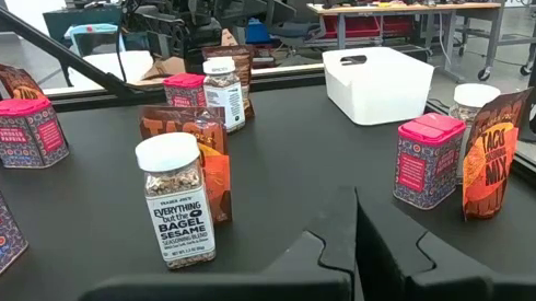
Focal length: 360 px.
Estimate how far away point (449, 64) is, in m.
3.802
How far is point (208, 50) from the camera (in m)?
0.624
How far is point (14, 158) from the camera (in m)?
0.457
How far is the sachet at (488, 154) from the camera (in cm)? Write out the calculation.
Physical size ≈ 12.1 cm
Opposite edges: (473, 217), (504, 94)
Apparent size = √((504 − 473)² + (217 − 94)²) = 127 px
Distance = focal length × physical size / apparent size = 360 × 12.1 / 127 = 34.3 cm
